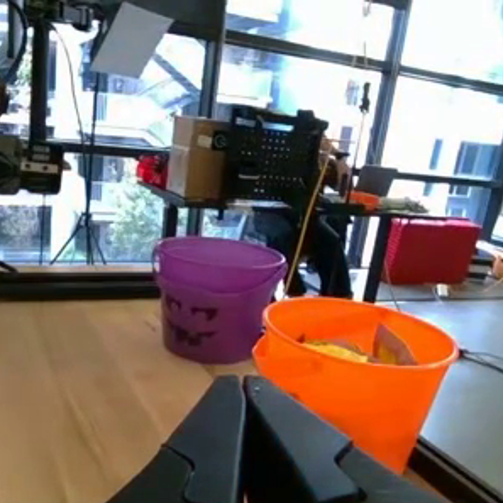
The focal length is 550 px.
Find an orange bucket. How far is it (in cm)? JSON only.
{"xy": [371, 398], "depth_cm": 36.3}
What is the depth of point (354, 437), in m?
0.38
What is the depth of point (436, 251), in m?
4.24
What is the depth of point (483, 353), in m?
3.22
